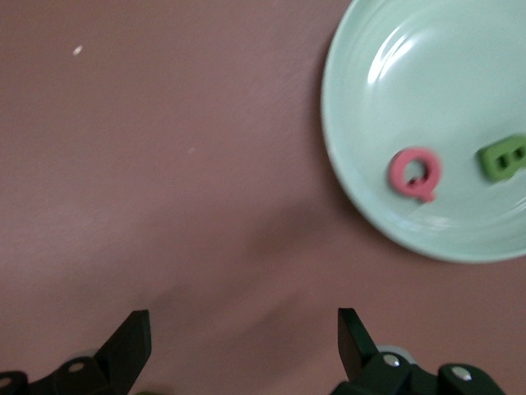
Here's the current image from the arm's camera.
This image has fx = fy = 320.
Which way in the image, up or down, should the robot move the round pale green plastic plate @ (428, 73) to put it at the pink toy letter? down
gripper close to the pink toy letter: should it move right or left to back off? left
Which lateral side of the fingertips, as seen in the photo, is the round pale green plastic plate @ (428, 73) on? right
